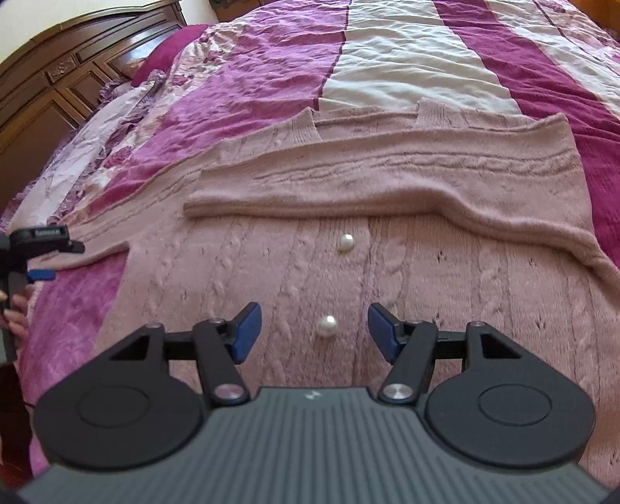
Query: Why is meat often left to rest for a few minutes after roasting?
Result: Resting helps the meat keep its juices when it is cut.
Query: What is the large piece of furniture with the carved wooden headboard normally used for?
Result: Sleeping
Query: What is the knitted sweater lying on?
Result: A striped bedspread
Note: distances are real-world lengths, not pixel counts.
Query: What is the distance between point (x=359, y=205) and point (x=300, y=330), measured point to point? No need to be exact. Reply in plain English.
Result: I get 4 in.
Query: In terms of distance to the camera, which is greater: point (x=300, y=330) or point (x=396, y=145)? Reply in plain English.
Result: It would be point (x=396, y=145).
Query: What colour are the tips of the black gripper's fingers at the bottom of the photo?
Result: Blue
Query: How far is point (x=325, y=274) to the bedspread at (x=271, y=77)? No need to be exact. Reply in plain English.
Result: Close to 21 in.
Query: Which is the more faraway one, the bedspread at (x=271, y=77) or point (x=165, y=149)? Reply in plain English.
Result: The bedspread at (x=271, y=77) sits farther back.
